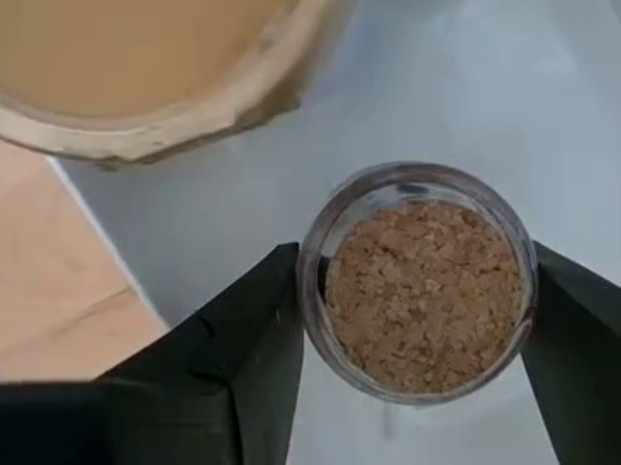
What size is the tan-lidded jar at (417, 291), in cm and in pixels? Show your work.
Actual size ≈ 3.7 cm
Edge pixels: (417, 163), (417, 404)
Size in pixels = 404 − 163 = 241 px
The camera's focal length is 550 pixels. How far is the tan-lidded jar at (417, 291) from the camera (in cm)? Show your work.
Depth = focal length × actual size ÷ size in pixels = 550 × 3.7 ÷ 241 = 8.4 cm
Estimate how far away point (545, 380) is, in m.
0.087
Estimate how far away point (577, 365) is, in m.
0.076
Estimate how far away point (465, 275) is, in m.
0.080
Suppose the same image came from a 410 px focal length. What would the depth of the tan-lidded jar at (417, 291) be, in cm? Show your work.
Depth = focal length × actual size ÷ size in pixels = 410 × 3.7 ÷ 241 = 6.3 cm
